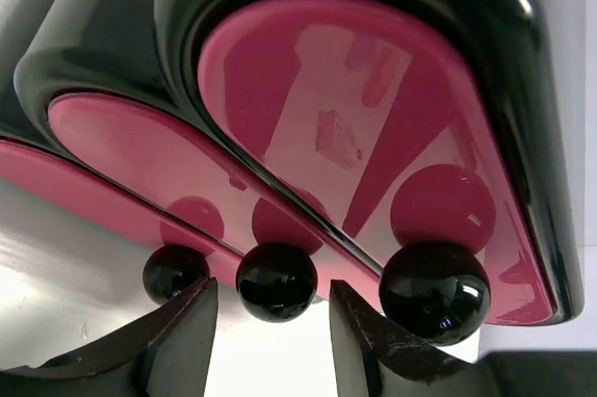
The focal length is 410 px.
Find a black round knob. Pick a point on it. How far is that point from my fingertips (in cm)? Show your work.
Where the fingertips would meet: at (271, 287), depth ≈ 14.9 cm
Black round knob: at (434, 284), depth ≈ 11.1 cm
Forward = object depth − fingertip depth = 11.1 − 14.9 = -3.8 cm
Right of the fingertips ≈ 4.6 cm
Down from the fingertips ≈ -0.5 cm
Distance = √(forward² + right² + down²) = √((-3.8)² + 4.6² + (-0.5)²) = 6.0 cm
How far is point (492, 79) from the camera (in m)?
0.06
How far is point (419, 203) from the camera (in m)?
0.10
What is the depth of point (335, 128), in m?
0.08
